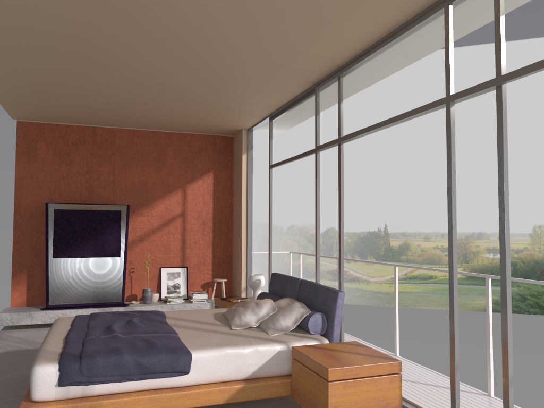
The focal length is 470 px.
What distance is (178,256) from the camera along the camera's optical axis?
26.5 feet

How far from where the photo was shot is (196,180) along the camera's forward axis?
825 centimetres

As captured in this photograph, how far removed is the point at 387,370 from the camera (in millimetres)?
3188

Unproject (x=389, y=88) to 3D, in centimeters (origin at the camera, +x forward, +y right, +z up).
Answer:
(2393, 598, 584)

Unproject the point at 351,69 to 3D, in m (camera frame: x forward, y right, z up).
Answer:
(4.76, 0.81, 1.36)

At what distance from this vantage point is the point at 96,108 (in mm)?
6641

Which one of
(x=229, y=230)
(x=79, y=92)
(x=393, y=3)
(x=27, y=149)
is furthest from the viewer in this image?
(x=229, y=230)

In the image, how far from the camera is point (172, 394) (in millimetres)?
3340

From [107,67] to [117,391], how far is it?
3.28 meters

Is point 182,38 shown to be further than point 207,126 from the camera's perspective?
No

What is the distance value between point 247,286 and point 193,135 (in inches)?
110

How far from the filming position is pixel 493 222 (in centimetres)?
2199

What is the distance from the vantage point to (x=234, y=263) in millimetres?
8314

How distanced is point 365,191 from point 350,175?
115cm

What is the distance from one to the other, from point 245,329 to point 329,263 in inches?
812

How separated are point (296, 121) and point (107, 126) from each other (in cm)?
312

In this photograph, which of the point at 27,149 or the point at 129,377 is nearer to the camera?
the point at 129,377

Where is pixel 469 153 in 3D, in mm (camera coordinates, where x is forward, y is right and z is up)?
(22504, 9427, 2398)

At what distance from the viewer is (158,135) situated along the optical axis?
807cm

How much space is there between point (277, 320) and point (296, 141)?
21.8m

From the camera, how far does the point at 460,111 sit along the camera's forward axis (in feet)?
74.6

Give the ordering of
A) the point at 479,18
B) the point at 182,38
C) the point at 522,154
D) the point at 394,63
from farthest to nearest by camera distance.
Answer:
1. the point at 522,154
2. the point at 394,63
3. the point at 182,38
4. the point at 479,18
